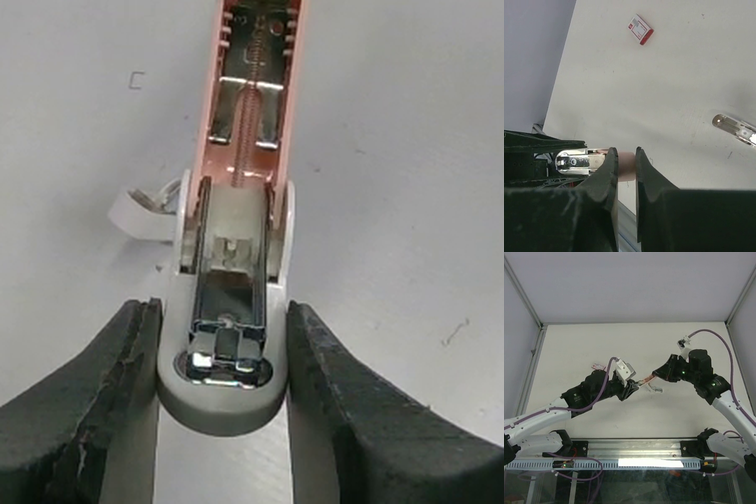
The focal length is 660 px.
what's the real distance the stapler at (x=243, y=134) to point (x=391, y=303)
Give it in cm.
23.7 centimeters
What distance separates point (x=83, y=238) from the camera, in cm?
37.8 centimeters
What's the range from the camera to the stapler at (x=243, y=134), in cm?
15.4 centimeters
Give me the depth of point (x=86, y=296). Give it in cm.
36.6 centimeters
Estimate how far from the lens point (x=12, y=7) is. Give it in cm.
43.5 centimeters
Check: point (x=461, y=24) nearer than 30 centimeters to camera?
no
